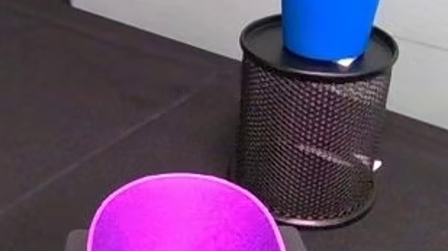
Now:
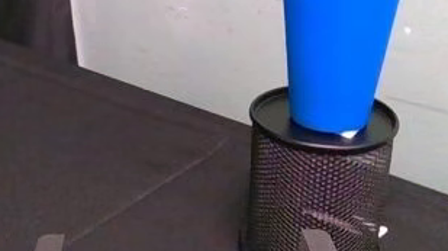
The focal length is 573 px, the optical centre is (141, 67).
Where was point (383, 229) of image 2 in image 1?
[377, 163]
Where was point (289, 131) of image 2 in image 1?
[282, 59]
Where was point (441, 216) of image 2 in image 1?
[436, 150]
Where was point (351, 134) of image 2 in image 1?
[348, 61]
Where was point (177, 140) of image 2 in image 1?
[164, 76]
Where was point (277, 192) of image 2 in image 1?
[269, 124]
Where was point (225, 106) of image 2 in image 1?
[215, 43]
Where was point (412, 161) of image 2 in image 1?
[406, 97]
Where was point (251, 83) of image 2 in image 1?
[241, 21]
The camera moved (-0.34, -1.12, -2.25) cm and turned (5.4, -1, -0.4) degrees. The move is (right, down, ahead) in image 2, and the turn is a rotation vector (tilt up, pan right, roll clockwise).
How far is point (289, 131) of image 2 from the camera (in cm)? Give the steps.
In image 1: (282, 59)
Lens distortion: small
Without the rotation = (282, 59) rotated by (-5.4, 1, 0.4) degrees = (293, 114)
Shift in y = 114 − 131 = -17 px
Pixels from centre = 114 − 67 = 47 px
Depth = (focal length × move down − pixels from centre × move ahead) ÷ shift = (573 × (-1.12) − 47 × (-2.25)) ÷ (-17) = (-641.76 − (-105.75)) ÷ (-17) = -536.01 ÷ (-17) = 31.5 cm
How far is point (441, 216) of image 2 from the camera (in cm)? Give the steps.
In image 1: (436, 150)
Lens distortion: small
Without the rotation = (436, 150) rotated by (-5.4, 1, 0.4) degrees = (454, 209)
Shift in x = 454 − 441 = 13 px
Pixels from centre = 454 − 141 = 313 px
Depth = (focal length × move right − pixels from centre × move ahead) ÷ shift = (573 × (-0.34) − 313 × (-2.25)) ÷ 13 = (-194.82 − (-704.25)) ÷ 13 = 509.43 ÷ 13 = 39.2 cm
